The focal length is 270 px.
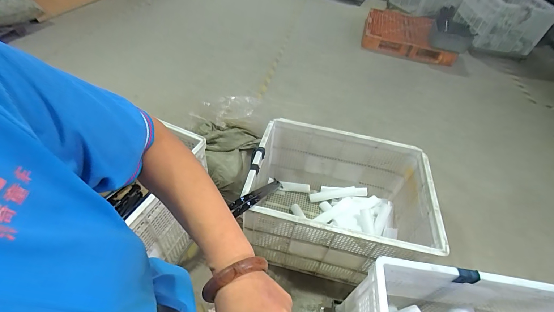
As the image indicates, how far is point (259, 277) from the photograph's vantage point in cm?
29.4

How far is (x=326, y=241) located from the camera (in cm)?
117.6

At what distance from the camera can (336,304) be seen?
49.80 inches

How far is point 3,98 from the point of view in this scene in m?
0.18

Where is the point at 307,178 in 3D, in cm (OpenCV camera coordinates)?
(20.0, 15.0, 175.0)

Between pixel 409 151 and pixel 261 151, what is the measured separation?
793mm

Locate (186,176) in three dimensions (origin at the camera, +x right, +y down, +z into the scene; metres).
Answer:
(-0.113, 0.025, 0.334)

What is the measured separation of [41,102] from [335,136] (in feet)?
4.40

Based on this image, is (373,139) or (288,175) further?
(288,175)

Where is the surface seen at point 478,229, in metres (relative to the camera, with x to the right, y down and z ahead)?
(1.435, 0.523, 1.902)

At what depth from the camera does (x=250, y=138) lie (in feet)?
5.40

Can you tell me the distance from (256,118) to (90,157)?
1.40 m

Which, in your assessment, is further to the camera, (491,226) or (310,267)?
(491,226)

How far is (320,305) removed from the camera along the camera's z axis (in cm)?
131.3

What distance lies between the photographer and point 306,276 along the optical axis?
4.665 feet

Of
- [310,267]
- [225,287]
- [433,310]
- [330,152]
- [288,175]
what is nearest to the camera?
[225,287]

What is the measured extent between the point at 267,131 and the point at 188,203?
1100 millimetres

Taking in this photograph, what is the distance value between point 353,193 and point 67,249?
1622 millimetres

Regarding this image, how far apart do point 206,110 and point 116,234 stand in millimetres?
1607

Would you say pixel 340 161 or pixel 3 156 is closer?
pixel 3 156

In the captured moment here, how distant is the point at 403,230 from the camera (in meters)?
1.44

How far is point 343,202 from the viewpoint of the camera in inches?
65.72

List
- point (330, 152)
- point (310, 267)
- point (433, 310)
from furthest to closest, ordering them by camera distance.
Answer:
point (330, 152) > point (310, 267) > point (433, 310)
